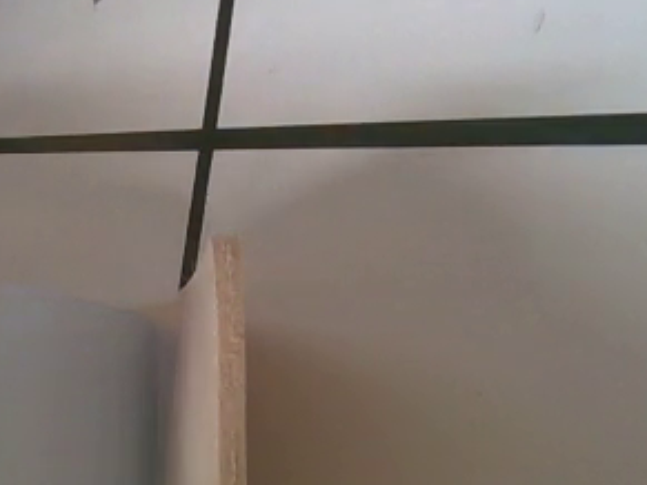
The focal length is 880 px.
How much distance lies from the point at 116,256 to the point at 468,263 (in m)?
0.079

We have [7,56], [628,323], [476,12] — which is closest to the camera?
[628,323]

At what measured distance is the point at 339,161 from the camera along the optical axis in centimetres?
14.5

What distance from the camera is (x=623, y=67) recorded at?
0.389 ft

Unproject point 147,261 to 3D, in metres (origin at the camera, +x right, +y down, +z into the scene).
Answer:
(-0.034, 0.004, 0.170)

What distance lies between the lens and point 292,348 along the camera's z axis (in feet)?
0.475

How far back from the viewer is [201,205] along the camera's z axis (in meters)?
0.163

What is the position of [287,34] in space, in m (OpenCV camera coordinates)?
(-0.007, -0.035, 0.156)

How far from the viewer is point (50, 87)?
0.658ft

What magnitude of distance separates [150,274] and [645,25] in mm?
95

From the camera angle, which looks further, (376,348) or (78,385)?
(78,385)

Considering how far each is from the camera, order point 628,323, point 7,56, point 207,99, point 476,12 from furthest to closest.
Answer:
point 7,56 → point 207,99 → point 476,12 → point 628,323

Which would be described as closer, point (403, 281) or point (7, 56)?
point (403, 281)

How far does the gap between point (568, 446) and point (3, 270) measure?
0.140m

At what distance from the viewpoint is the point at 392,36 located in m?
0.142

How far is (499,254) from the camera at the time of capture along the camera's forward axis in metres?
0.125

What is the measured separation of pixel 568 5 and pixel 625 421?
0.180 ft

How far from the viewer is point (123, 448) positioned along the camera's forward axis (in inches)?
6.26

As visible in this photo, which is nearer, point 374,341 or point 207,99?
point 374,341

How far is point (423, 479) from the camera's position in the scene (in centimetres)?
12.6

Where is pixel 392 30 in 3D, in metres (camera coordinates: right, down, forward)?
(0.010, -0.032, 0.142)

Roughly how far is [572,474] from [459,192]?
42 mm
